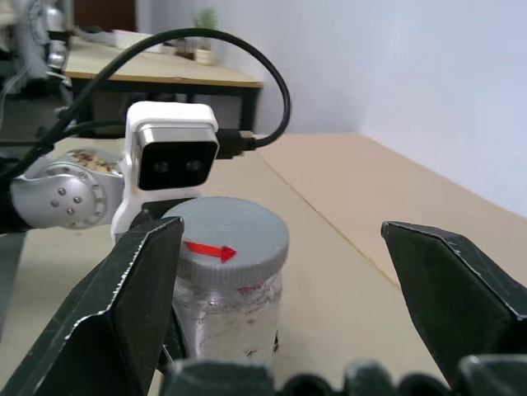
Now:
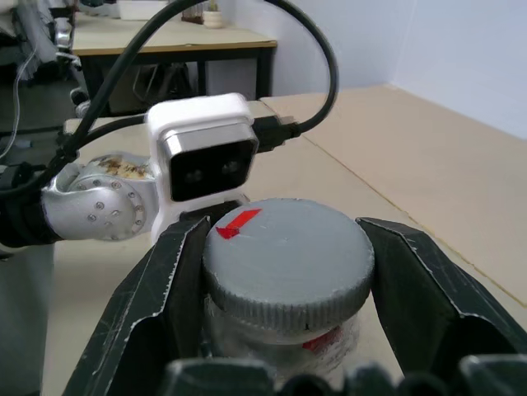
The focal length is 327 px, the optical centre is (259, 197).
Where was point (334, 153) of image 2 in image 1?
[301, 188]
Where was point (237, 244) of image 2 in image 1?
moved
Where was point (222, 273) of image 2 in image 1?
moved
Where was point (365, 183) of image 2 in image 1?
[325, 217]
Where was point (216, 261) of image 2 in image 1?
moved
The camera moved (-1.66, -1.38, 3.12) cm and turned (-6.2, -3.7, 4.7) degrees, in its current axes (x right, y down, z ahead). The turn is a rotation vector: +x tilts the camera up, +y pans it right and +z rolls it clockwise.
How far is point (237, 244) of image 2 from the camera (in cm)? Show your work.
Same point in image 1: it moved, so can't triangulate
Depth by eye ≈ 9.1 cm
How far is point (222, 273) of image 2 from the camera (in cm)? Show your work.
Same point in image 1: it moved, so can't triangulate
Depth by eye ≈ 8.2 cm
